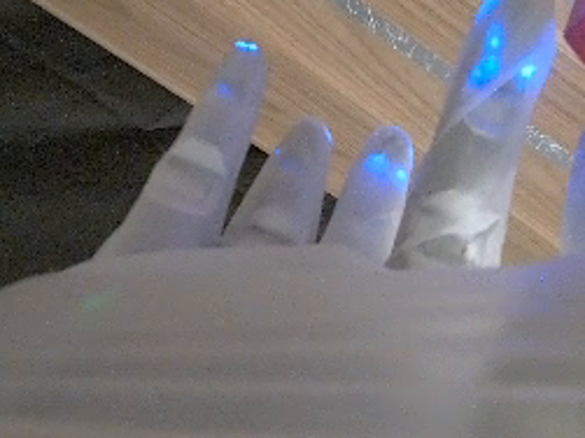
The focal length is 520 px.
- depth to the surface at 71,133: 556mm
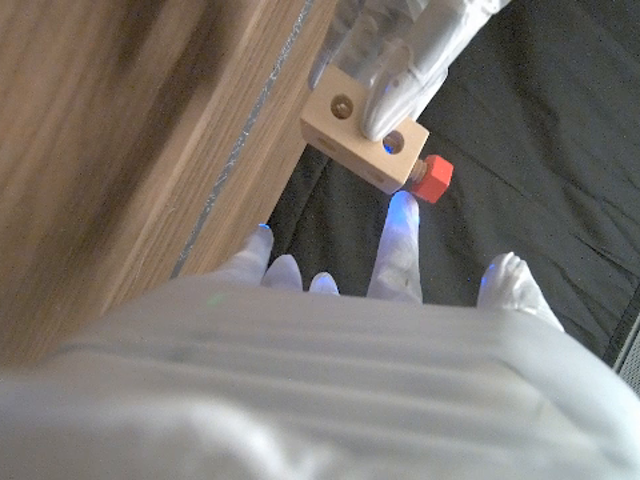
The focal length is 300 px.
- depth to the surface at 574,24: 576mm
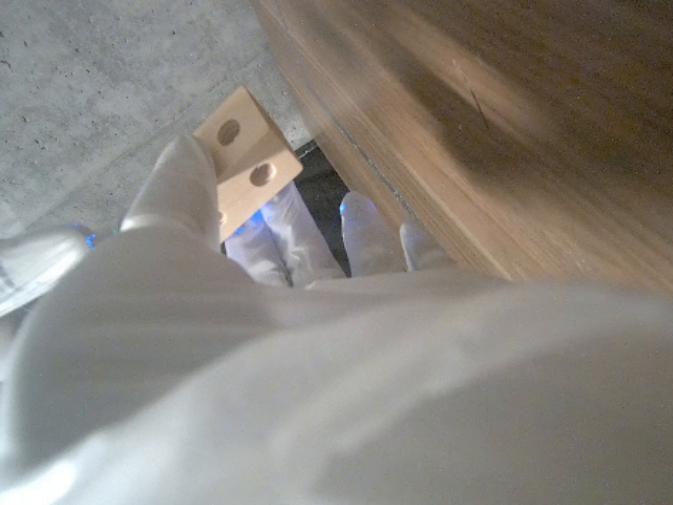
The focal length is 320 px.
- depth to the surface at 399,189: 377mm
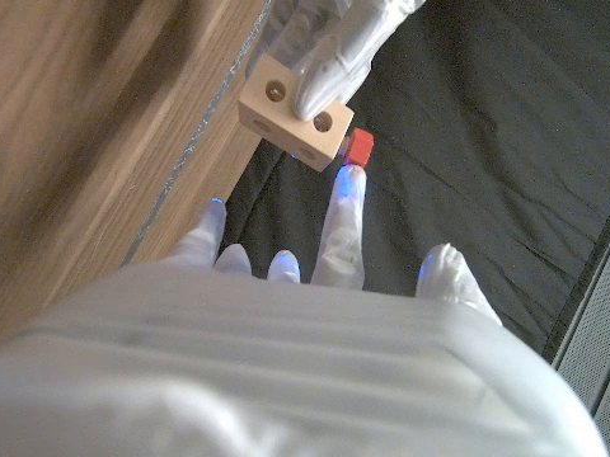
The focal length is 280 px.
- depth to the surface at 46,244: 210mm
